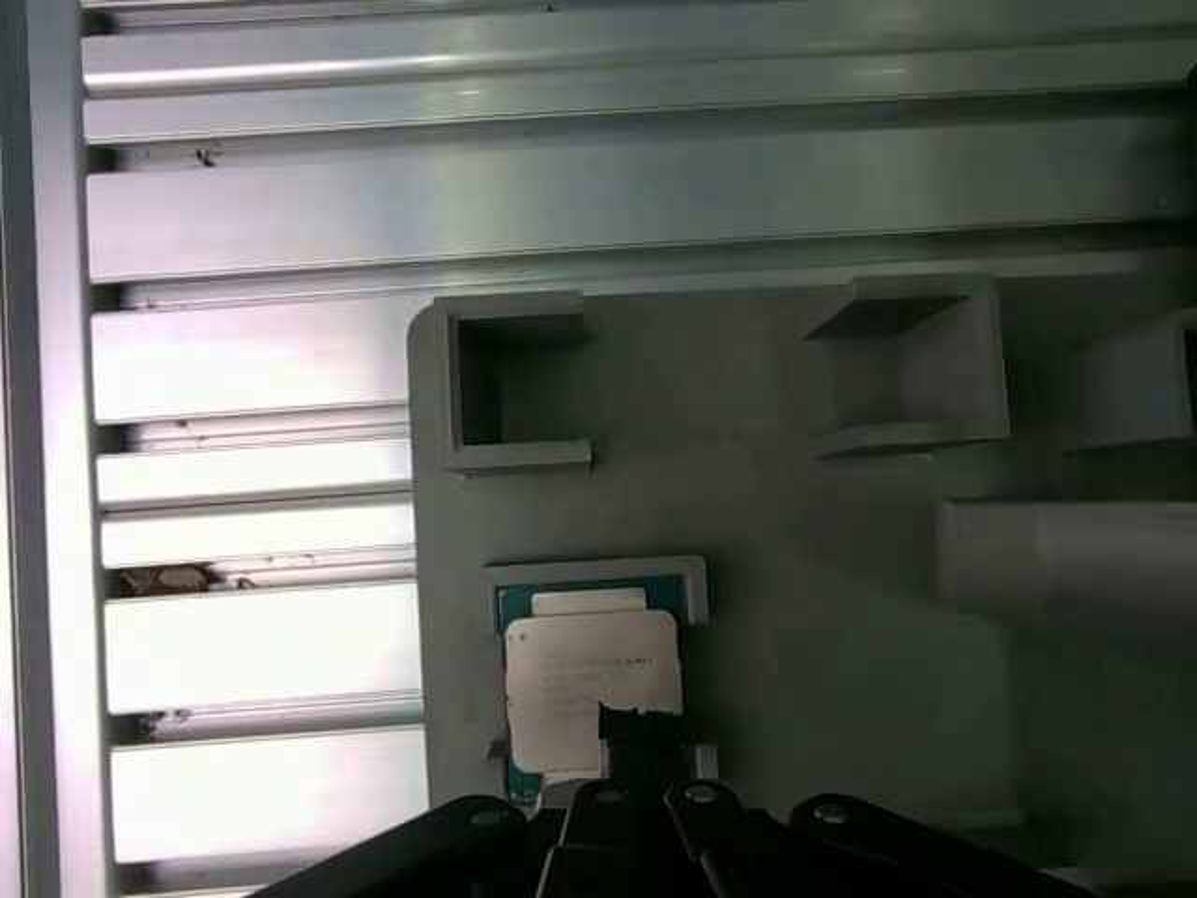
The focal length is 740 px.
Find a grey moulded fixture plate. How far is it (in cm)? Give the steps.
Location: (908, 365)
Endpoints: (809, 370), (1002, 355)
Size in the image = sqrt((1002 - 809)**2 + (370 - 355)**2) = 194 px
Real size ~ 4.9 cm
Distance from the camera = focal length * real size / size in the image = 740 * 4.9 / 194 = 18.7 cm
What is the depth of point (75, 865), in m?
0.197
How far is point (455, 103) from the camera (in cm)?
21.0
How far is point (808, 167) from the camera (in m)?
0.211
